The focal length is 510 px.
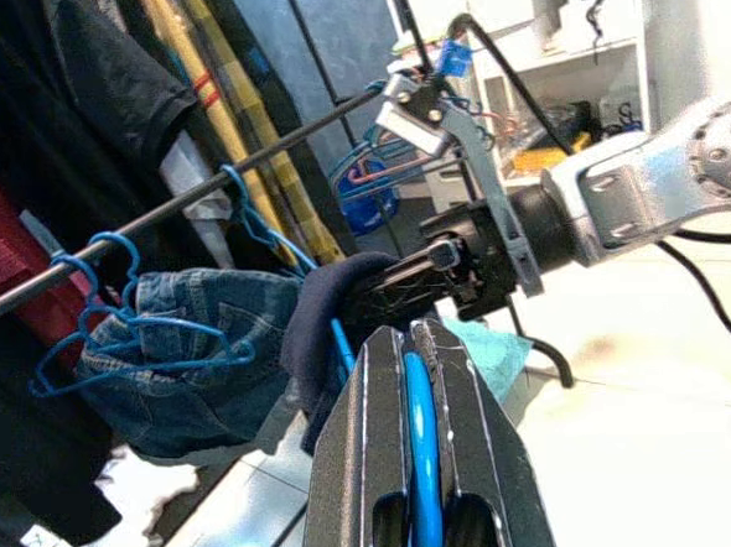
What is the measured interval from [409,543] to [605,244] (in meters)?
0.218

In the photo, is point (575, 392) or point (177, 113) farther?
point (575, 392)

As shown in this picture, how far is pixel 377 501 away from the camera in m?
0.063

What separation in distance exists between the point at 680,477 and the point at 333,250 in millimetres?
690

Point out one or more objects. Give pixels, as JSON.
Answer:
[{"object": "blue wire", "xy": [420, 463]}]

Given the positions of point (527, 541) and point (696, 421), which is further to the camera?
point (696, 421)

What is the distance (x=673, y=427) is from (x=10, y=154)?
3.715 ft

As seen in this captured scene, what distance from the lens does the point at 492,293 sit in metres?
0.254

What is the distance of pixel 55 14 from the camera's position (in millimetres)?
653

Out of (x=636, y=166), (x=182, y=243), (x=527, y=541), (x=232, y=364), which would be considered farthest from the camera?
(x=182, y=243)

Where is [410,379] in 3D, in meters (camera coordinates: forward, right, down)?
(0.082, 0.007, 0.017)

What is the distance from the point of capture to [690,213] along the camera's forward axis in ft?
0.766

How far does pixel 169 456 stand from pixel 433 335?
0.624 m

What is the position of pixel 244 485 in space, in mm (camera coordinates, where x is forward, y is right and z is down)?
(1178, -283, 498)

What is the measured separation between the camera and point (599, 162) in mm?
240

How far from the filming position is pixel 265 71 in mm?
836

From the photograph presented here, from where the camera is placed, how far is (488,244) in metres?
0.249

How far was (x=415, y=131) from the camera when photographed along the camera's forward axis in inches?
9.68
